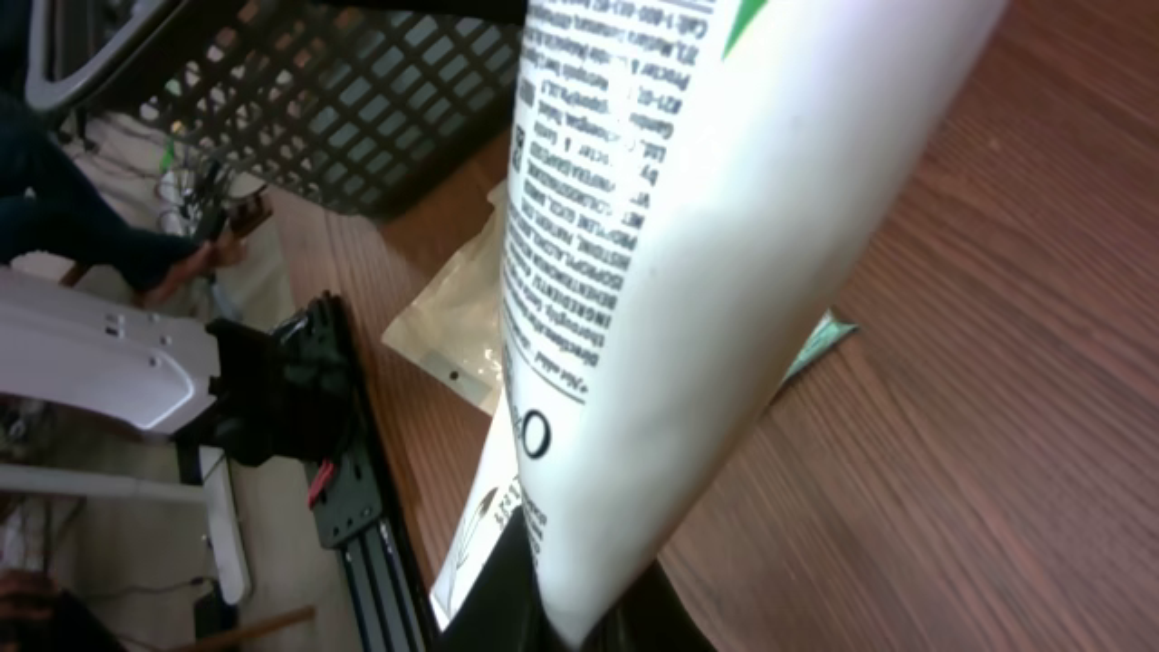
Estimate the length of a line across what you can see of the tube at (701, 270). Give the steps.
True size ≈ 3.9 cm
Edge pixels: (511, 156), (807, 335)
Size in the image = √((807 - 511)² + (335 - 156)²) = 346 px
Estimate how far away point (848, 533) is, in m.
0.350
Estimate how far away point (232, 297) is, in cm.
232.2
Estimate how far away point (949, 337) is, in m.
0.362
